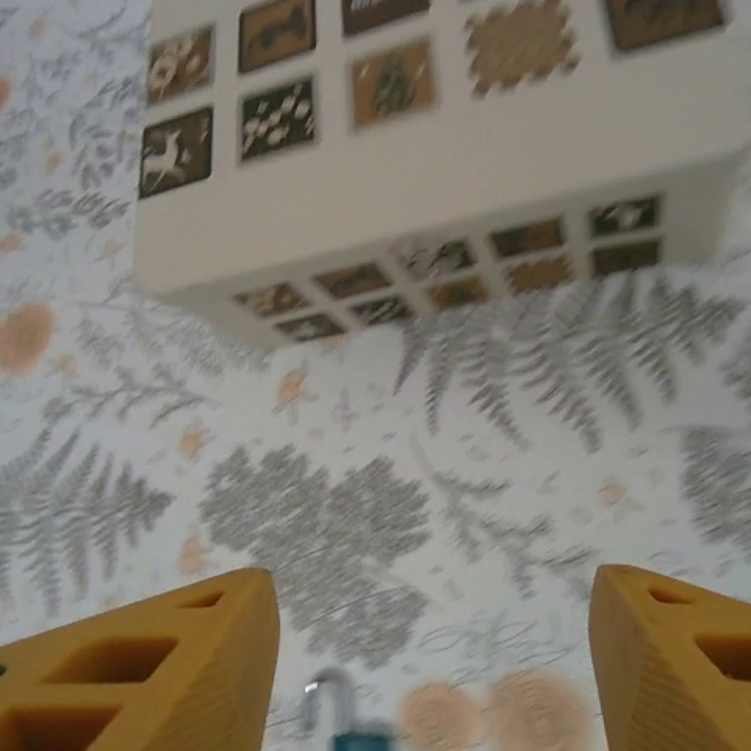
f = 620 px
**Question:** Estimate the distance between the fingertips and the padlock. If something is missing from the image, reply "not visible".
**Answer:** My estimate: 20.6 centimetres.

